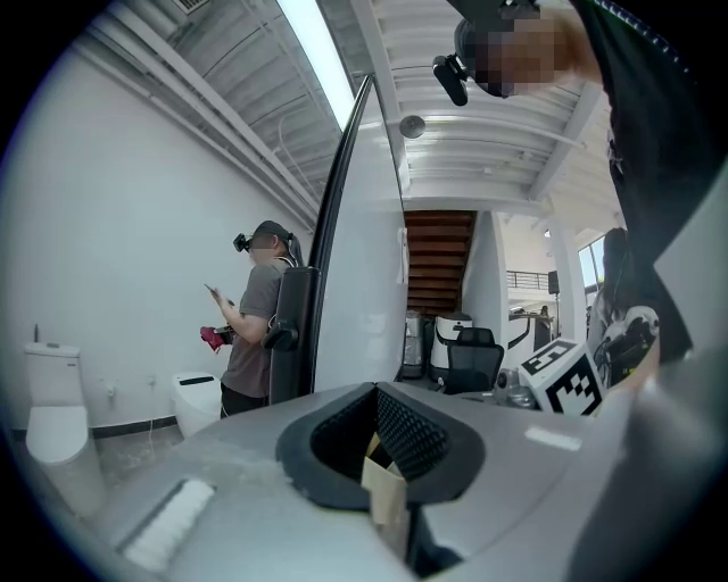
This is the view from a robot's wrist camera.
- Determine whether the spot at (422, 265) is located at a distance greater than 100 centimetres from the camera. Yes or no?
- Yes.
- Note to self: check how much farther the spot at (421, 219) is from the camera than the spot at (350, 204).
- 205 centimetres.
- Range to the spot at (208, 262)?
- 126 centimetres.
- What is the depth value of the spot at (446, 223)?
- 227 centimetres.
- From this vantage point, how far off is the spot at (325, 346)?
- 17 centimetres.
